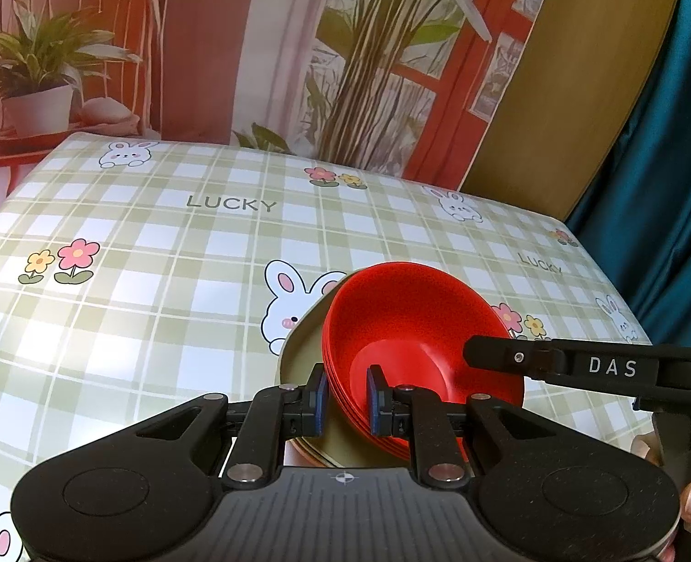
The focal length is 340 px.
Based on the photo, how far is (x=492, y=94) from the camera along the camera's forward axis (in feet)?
1.45

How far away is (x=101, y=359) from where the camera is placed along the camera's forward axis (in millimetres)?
179

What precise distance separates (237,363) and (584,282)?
50.9cm

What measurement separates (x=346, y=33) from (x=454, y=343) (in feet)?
1.32

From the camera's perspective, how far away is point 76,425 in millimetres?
143

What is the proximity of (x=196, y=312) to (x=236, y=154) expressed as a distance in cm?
26.2

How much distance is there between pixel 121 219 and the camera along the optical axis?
27.1cm

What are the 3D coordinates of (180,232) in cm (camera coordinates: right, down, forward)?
(-14.8, -4.4, 28.2)

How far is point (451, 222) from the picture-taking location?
43.4 centimetres

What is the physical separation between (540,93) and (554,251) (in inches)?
10.97

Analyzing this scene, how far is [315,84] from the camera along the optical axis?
1.381 feet

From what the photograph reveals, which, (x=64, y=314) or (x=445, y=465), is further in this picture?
(x=64, y=314)

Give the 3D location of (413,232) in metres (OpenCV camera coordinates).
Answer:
(0.078, -0.055, 0.387)

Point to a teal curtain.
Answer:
[672, 164]

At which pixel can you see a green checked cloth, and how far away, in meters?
(169, 279), 0.243 meters

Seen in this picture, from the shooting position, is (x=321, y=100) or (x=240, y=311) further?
(x=321, y=100)

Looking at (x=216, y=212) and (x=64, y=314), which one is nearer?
(x=64, y=314)

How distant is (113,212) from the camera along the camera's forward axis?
27.3 centimetres

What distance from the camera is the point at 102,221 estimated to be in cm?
26.2
